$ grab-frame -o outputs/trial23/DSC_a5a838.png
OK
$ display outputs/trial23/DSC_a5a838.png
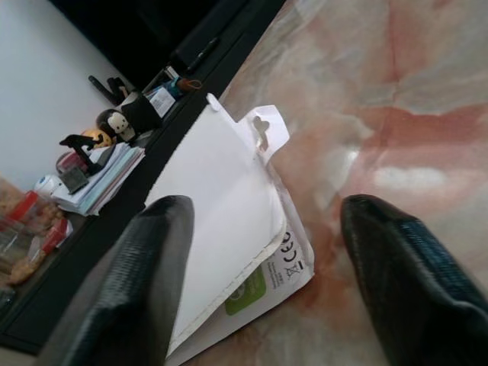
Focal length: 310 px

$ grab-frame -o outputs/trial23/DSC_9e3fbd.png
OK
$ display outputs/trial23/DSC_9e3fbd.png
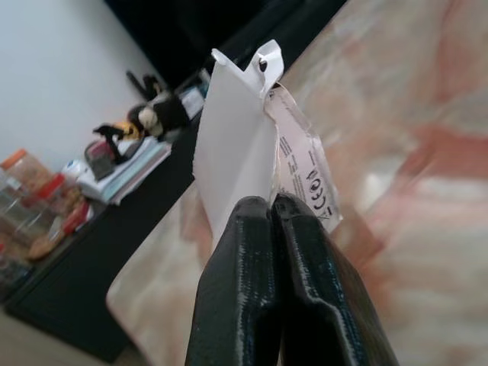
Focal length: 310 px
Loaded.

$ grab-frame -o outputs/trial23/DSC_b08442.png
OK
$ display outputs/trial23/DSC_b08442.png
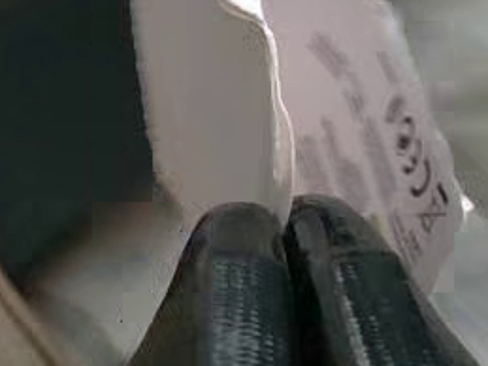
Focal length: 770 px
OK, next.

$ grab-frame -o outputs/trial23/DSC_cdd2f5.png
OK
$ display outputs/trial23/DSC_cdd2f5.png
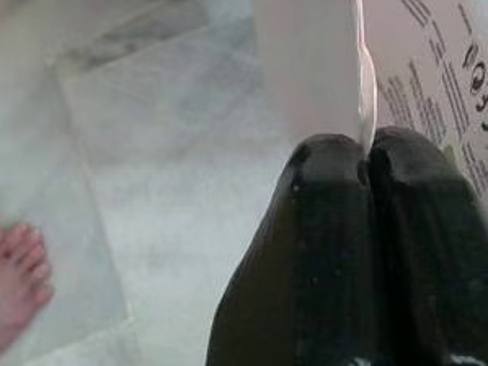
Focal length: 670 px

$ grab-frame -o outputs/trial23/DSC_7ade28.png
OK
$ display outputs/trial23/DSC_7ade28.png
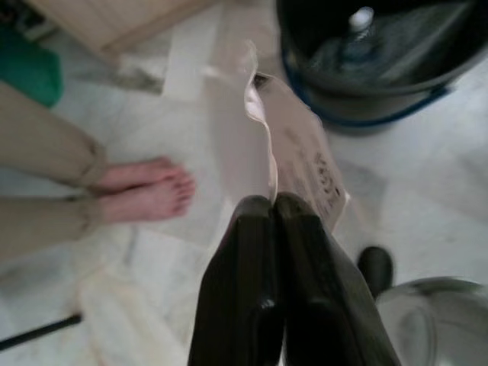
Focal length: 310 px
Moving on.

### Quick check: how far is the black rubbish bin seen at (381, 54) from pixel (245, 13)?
40.6 centimeters

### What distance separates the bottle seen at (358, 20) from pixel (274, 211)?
60.6 centimeters

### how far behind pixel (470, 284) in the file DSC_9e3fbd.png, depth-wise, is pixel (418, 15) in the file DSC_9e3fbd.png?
16.0 centimeters

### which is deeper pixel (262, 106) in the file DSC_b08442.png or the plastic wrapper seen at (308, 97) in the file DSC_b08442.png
the plastic wrapper seen at (308, 97) in the file DSC_b08442.png

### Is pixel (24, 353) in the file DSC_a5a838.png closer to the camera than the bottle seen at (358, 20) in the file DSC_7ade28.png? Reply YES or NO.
NO

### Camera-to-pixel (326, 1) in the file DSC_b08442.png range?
15.0 centimeters

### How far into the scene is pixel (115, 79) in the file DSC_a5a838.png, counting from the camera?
120.6 centimeters

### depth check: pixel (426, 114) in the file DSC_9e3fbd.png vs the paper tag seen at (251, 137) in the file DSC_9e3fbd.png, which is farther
pixel (426, 114) in the file DSC_9e3fbd.png

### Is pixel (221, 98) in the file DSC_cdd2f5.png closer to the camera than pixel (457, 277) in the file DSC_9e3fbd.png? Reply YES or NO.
NO

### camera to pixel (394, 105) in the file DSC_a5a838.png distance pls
14.2 centimeters

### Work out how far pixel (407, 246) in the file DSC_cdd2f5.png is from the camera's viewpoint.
6.6 centimeters

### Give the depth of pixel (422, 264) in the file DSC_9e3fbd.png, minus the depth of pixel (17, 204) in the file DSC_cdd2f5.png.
-75.3 centimeters

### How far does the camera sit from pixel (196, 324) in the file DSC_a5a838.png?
12.3 centimeters

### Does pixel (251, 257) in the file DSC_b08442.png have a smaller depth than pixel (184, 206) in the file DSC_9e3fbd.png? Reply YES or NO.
YES

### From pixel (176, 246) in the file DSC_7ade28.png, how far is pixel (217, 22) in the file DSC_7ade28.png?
59.5 centimeters

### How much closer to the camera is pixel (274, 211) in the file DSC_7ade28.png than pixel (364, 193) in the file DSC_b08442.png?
6.0 centimeters

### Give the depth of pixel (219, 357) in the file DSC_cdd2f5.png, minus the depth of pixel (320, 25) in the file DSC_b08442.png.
-8.1 centimeters

